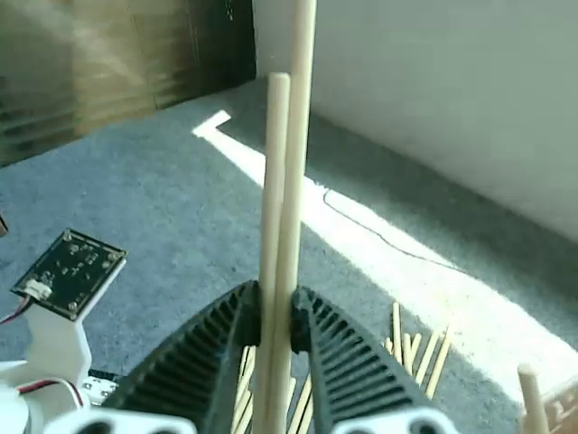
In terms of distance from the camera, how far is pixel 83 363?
0.216 m

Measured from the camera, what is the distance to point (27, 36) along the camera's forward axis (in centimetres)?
53.2

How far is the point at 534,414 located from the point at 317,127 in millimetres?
537

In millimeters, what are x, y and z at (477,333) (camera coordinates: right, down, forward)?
(154, 101, 356)

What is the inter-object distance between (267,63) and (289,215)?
0.664 metres

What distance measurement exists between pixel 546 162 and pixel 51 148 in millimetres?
662

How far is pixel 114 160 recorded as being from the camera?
0.544 m

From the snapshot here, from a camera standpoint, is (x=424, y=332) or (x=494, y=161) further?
(x=494, y=161)

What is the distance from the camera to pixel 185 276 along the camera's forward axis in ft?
1.302

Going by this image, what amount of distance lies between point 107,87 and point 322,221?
1.385 feet

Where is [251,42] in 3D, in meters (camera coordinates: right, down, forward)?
(-0.088, -0.315, 0.738)

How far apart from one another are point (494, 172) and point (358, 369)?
465mm

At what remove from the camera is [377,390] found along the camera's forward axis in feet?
0.276

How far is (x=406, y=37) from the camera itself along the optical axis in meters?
0.500

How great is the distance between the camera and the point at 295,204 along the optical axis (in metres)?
0.121

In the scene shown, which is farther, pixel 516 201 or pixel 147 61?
pixel 147 61

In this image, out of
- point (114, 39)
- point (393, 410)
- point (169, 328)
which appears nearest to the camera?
point (393, 410)

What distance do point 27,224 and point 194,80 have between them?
1.313 feet

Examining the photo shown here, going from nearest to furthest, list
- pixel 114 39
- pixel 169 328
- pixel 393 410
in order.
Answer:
pixel 393 410 → pixel 169 328 → pixel 114 39

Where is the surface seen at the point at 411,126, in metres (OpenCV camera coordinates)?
(0.151, -0.123, 0.551)

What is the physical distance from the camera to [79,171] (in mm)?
525

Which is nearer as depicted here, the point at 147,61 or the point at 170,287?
the point at 170,287

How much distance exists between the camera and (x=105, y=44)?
60.6 centimetres
